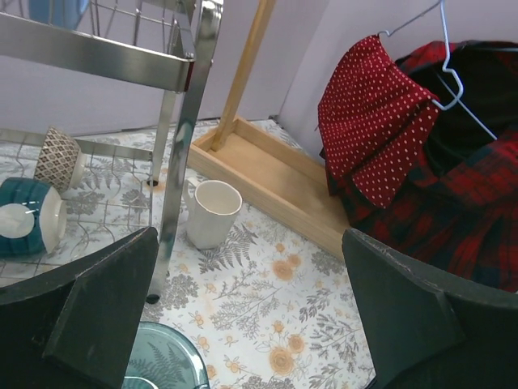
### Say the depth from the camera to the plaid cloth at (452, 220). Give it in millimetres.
557 millimetres

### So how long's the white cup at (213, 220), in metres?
0.125 metres

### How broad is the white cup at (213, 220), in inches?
3.3 inches

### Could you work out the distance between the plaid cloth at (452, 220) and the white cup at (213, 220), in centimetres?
42.0 centimetres

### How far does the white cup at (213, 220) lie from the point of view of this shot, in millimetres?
522 millimetres

